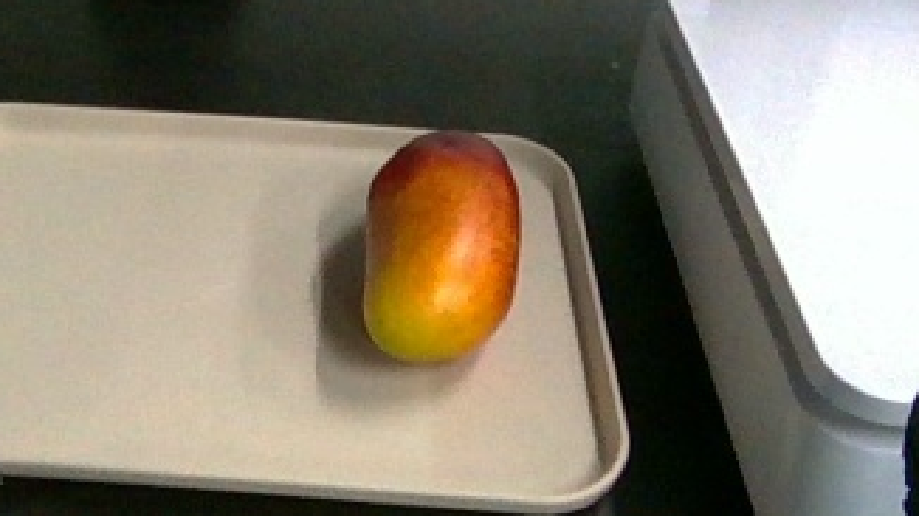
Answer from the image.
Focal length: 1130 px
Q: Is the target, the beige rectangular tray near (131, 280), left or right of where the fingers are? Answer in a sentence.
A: Horizontally, the beige rectangular tray near (131, 280) is offset from the gripper to the left.
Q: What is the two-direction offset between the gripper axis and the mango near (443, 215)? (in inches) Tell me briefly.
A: Shift 1.2 inches right and 6.2 inches down.
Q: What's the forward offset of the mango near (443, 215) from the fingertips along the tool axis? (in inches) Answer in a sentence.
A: Depth-wise, along the approach, the mango near (443, 215) lies in front of the fingers by 11.0 inches.
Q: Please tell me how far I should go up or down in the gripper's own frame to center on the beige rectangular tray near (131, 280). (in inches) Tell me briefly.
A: It's 8.1 inches down.
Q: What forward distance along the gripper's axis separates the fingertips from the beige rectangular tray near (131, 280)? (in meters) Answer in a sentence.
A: Measured along the approach axis, the fingertips are short of the beige rectangular tray near (131, 280) by 0.304 meters.
